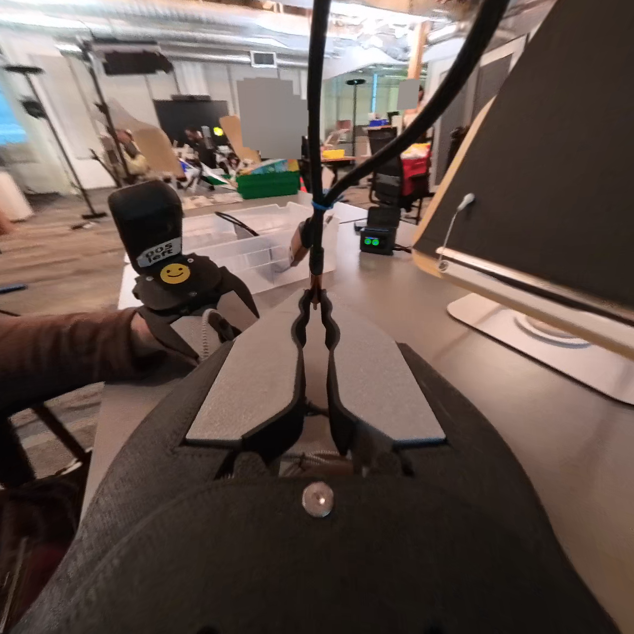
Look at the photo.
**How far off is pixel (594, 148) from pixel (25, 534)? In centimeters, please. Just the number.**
66.5

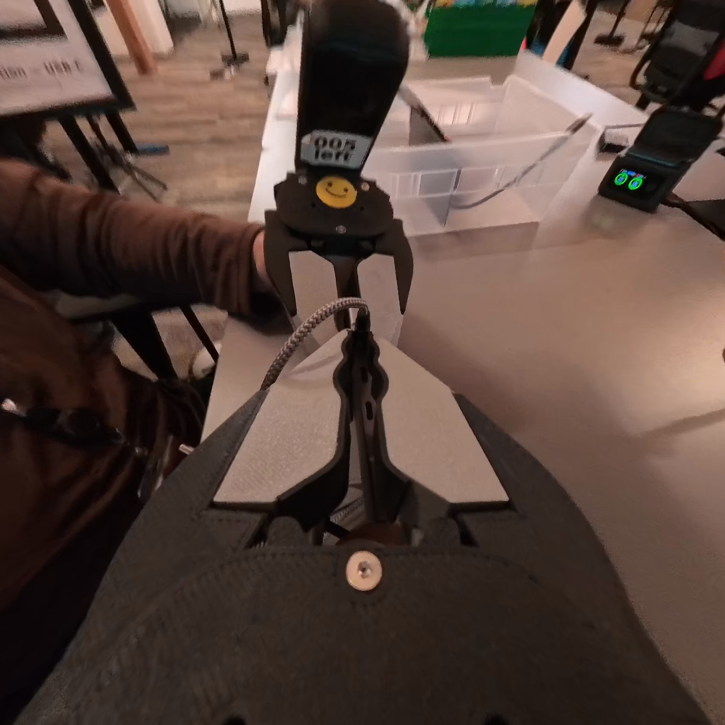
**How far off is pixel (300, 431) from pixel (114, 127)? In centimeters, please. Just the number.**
338.6

